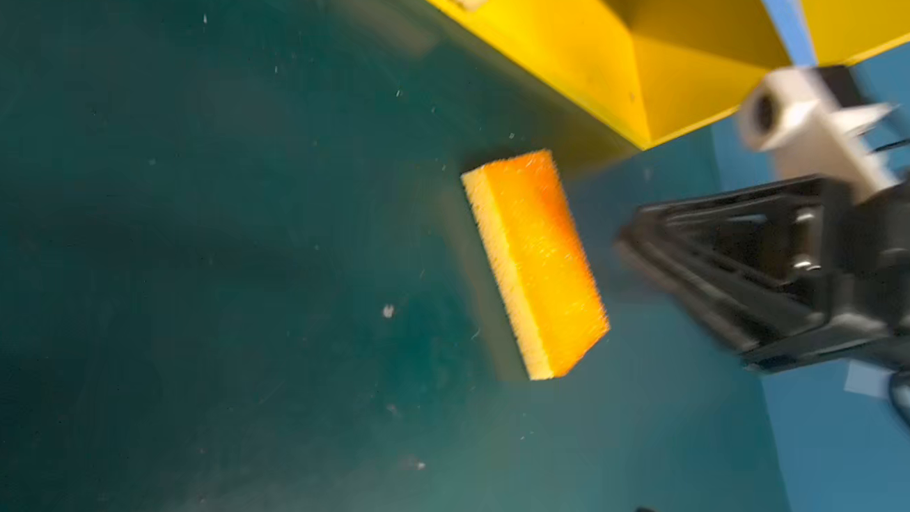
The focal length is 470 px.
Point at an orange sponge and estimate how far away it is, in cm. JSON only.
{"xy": [536, 265], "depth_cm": 24.8}
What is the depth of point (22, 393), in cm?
11.5
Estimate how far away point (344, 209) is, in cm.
19.3
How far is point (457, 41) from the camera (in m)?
0.272
